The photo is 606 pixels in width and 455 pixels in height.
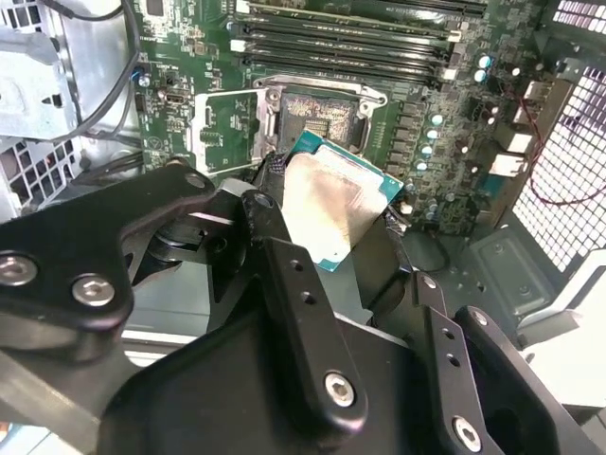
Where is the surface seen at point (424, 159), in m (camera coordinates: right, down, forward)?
(0.104, -0.055, 0.315)

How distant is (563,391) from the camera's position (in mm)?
248

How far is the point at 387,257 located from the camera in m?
0.132

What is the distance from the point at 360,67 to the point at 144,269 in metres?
0.234

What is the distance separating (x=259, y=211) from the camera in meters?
0.107

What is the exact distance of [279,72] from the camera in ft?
0.911

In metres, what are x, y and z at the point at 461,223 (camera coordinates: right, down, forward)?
(0.151, -0.002, 0.353)

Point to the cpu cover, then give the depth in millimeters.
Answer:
(224, 128), 304 millimeters

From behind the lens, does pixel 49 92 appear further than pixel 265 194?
Yes

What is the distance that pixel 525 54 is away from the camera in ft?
0.875

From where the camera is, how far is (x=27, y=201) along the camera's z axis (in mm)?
272

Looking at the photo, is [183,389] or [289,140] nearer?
[183,389]

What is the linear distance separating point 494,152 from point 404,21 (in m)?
0.118

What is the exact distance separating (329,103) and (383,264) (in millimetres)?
187

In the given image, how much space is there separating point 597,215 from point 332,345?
0.225m

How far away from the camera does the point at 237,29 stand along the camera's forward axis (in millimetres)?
246

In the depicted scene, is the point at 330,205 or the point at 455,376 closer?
the point at 455,376

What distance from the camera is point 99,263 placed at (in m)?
0.065
